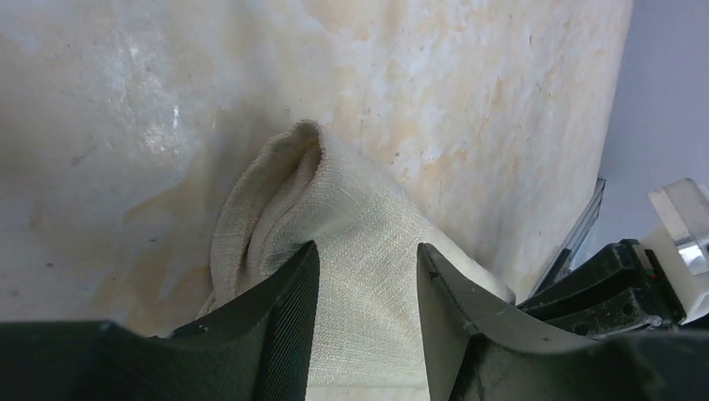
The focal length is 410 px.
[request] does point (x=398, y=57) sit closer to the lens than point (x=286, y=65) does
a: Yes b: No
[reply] b
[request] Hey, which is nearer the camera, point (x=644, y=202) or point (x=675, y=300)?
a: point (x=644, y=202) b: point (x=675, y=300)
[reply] b
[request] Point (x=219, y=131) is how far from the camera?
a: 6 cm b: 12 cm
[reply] b
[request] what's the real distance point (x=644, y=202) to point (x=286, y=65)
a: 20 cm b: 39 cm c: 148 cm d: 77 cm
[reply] d
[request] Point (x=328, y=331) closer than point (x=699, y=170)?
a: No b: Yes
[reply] b
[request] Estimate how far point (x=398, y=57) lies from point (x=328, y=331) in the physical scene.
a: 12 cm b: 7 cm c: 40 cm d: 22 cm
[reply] a
